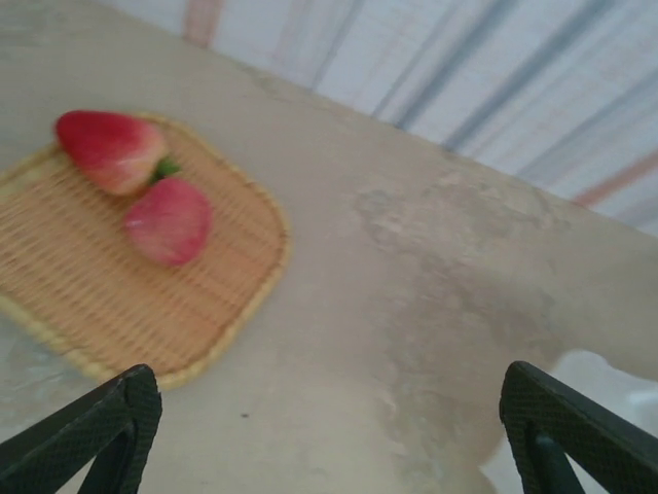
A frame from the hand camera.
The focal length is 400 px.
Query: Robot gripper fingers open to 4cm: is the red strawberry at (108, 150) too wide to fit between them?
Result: Yep
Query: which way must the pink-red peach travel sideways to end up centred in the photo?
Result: Right
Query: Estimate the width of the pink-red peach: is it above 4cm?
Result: Yep
